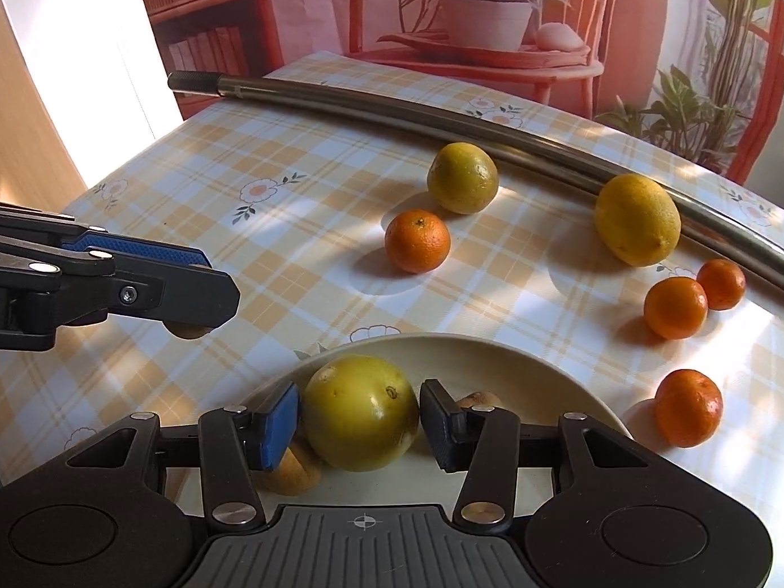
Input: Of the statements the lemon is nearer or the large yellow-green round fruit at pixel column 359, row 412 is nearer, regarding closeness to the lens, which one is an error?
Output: the lemon is nearer
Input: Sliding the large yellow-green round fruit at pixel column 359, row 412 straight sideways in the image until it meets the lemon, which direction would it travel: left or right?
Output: right
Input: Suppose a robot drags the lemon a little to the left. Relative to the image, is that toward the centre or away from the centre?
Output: toward the centre
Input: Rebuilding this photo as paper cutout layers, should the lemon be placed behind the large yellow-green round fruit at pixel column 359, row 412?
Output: yes
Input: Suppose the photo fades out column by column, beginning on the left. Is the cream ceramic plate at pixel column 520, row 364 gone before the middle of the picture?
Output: no
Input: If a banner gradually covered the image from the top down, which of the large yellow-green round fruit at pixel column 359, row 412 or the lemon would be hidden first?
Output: the lemon
